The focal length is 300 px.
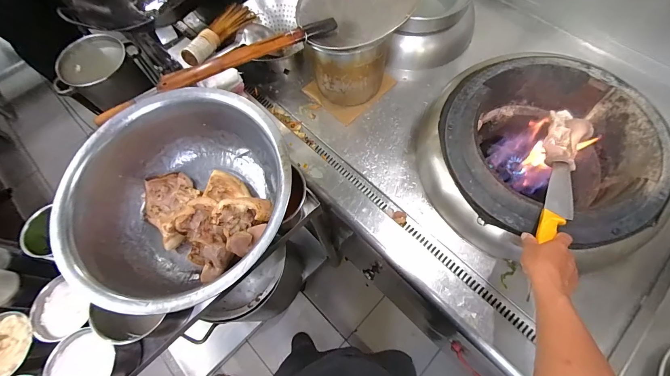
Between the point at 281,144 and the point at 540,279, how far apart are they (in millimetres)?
461

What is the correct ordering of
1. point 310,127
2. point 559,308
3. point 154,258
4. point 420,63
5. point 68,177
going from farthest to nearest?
point 420,63
point 310,127
point 154,258
point 68,177
point 559,308

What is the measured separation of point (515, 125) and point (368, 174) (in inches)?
18.38

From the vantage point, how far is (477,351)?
1101mm

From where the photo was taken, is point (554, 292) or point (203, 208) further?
point (203, 208)

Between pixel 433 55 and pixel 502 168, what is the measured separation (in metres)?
0.40

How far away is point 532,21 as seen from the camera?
38.69 inches

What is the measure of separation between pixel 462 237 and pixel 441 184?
0.14 m

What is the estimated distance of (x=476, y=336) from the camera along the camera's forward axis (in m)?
1.11

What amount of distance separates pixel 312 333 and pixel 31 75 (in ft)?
7.62

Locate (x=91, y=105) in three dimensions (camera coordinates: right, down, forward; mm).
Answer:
(-1044, -354, 1277)

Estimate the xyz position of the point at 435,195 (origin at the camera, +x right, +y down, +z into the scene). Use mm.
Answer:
(249, 20, 744)

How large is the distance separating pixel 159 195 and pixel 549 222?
0.75 meters

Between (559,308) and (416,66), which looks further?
(416,66)

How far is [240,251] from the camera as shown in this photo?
1.537 ft

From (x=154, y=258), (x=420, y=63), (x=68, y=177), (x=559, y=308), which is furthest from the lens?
(x=420, y=63)

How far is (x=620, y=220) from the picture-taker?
57.7cm

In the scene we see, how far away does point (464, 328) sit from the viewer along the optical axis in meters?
1.15

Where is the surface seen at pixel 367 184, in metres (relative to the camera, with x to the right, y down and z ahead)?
(0.084, -0.010, 0.774)

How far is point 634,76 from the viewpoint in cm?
91.2

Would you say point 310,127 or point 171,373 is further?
point 171,373

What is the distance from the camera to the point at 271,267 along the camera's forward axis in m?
0.84

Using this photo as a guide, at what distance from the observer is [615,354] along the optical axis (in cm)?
57.7
